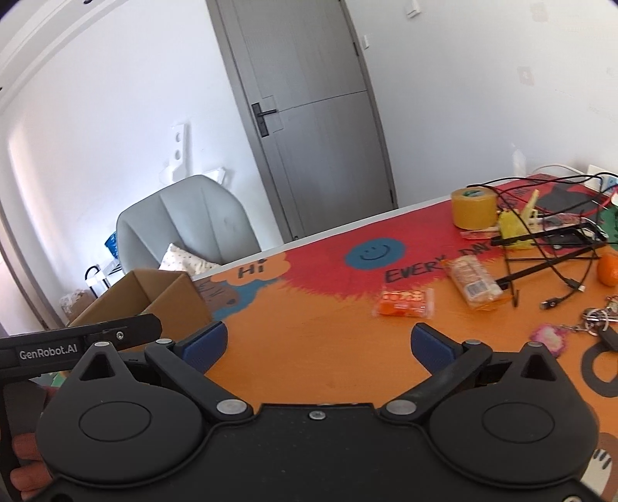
I'd like the distance from the camera to the surface at (495, 90). Roughly is fine. Tell me briefly.
=> Approximately 0.7 m.
Depth-wise, which is further back, the surface at (400, 69) or the surface at (292, 236)? Tell me briefly.
=> The surface at (292, 236) is farther.
How far away from the viewer does the surface at (97, 232) sit? Roughly is fine. Tell me briefly.
=> It's 1.8 m away.
Distance from the surface at (97, 232) to the surface at (255, 168)? Roughly is fine. Tell me briefly.
=> Looks like 1.4 m.
Say how far the surface at (292, 236) is from the surface at (495, 90). Roughly is fine. Tell me briefly.
=> Around 1.7 m, point to point.
